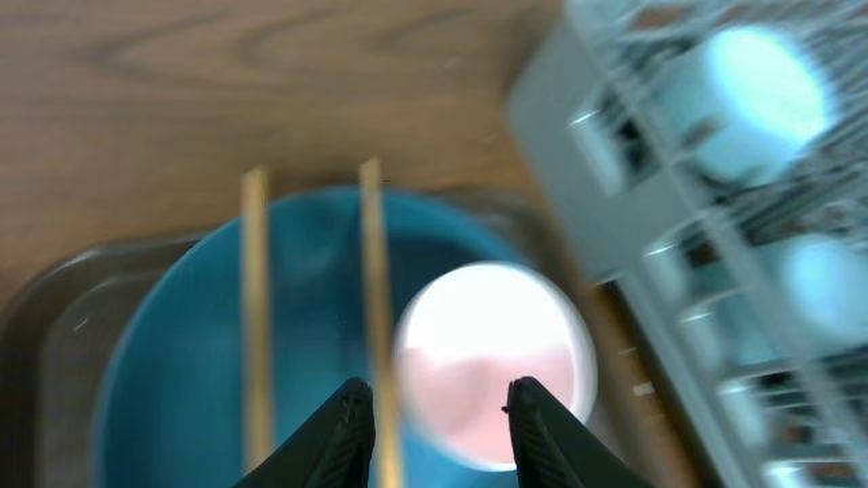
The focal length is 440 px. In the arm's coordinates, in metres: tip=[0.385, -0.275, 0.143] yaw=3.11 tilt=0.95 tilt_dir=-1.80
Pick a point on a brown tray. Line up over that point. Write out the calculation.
Brown tray: pixel (64, 317)
Where the gripper would land: (357, 437)
Offset right in the picture ≈ -0.146 m
Offset up in the picture ≈ 0.049 m
Picture right, in the arm's axes = (cos(yaw), sin(yaw)) = (cos(3.11), sin(3.11)) = (-1.000, 0.032)
Picture up, in the arm's axes = (-sin(yaw), cos(yaw)) = (-0.032, -1.000)
Move = offset right * picture right + offset up * picture up = -0.146 * (-1.000, 0.032) + 0.049 * (-0.032, -1.000) = (0.144, -0.054) m
Target = tip + move = (0.385, -0.275) + (0.144, -0.054) = (0.529, -0.329) m
Length of the move = sqrt(0.144^2 + (-0.054)^2) = 0.154 m
Already lined up (within 0.02 m)? 0.154 >= 0.02, so no
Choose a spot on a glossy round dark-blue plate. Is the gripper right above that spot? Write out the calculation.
Glossy round dark-blue plate: pixel (167, 445)
Where the gripper would land: (357, 437)
Offset right in the picture ≈ -0.080 m
Offset up in the picture ≈ -0.007 m
Picture right, in the arm's axes = (cos(yaw), sin(yaw)) = (cos(3.11), sin(3.11)) = (-1.000, 0.032)
Picture up, in the arm's axes = (-sin(yaw), cos(yaw)) = (-0.032, -1.000)
Move = offset right * picture right + offset up * picture up = -0.080 * (-1.000, 0.032) + (-0.007) * (-0.032, -1.000) = (0.080, 0.004) m
Target = tip + move = (0.385, -0.275) + (0.080, 0.004) = (0.465, -0.271) m
Length of the move = sqrt(0.080^2 + 0.004^2) = 0.080 m
Lined up (within 0.02 m)? 0.080 >= 0.02, so no
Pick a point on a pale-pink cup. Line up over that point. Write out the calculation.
Pale-pink cup: pixel (492, 330)
Where the gripper would land: (357, 437)
Offset right in the picture ≈ 0.041 m
Offset up in the picture ≈ 0.035 m
Picture right, in the arm's axes = (cos(yaw), sin(yaw)) = (cos(3.11), sin(3.11)) = (-1.000, 0.032)
Picture up, in the arm's axes = (-sin(yaw), cos(yaw)) = (-0.032, -1.000)
Move = offset right * picture right + offset up * picture up = 0.041 * (-1.000, 0.032) + 0.035 * (-0.032, -1.000) = (-0.042, -0.034) m
Target = tip + move = (0.385, -0.275) + (-0.042, -0.034) = (0.343, -0.309) m
Length of the move = sqrt((-0.042)^2 + (-0.034)^2) = 0.054 m
Already lined up (within 0.02 m)? 0.054 >= 0.02, so no
